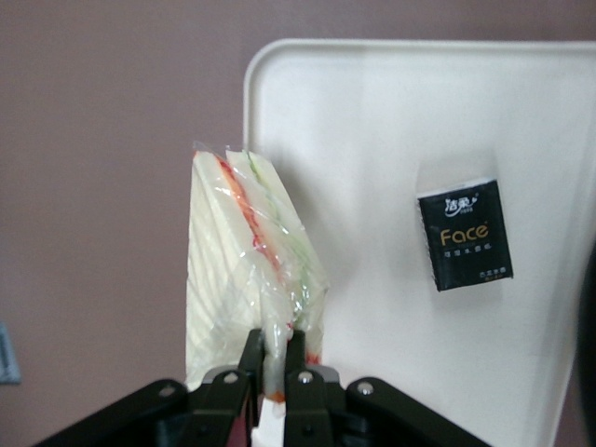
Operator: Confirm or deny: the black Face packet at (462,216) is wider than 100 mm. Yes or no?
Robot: no
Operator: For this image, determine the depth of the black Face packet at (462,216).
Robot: Close to 0.242 m.
